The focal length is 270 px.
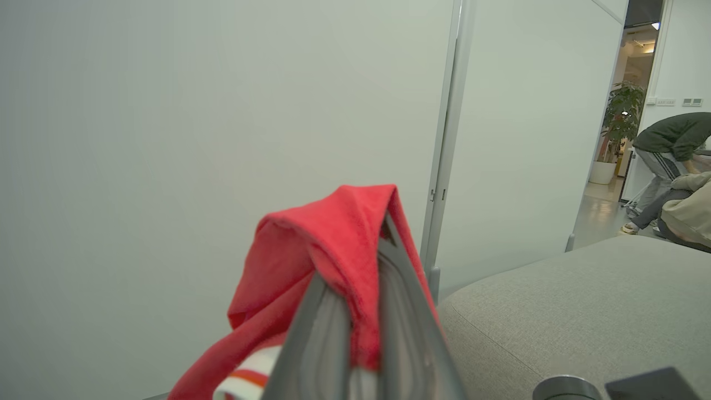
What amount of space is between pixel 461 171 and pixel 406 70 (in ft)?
1.176

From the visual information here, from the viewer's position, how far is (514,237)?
106.9 centimetres

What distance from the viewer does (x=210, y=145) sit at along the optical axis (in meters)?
0.483

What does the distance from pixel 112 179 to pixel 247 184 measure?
0.212 metres

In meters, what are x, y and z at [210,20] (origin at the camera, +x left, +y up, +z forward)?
(0.239, 0.276, 0.430)

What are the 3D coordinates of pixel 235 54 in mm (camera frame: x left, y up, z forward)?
(208, 234, 460)

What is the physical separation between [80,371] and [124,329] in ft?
0.365

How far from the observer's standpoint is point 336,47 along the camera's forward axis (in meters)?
0.542

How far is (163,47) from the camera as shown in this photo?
41.0 centimetres

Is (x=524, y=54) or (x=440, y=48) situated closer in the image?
(x=440, y=48)

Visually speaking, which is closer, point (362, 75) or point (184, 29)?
point (184, 29)

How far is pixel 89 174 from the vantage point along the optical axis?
16.03 inches

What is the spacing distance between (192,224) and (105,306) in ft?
0.688

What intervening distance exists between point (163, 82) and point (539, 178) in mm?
1212

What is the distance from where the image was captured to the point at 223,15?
436 mm

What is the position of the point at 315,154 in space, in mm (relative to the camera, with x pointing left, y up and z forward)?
(88, 77, 587)

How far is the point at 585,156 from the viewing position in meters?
1.194

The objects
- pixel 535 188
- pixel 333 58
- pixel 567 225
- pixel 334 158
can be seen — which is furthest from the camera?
pixel 567 225

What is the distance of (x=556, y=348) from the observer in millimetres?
411

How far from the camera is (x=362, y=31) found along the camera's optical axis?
1.832 feet

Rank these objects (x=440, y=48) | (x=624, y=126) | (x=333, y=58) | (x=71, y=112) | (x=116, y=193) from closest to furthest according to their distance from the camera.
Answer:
(x=71, y=112) < (x=116, y=193) < (x=333, y=58) < (x=440, y=48) < (x=624, y=126)

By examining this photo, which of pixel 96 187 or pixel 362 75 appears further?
pixel 362 75

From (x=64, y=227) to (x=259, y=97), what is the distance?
38.1cm
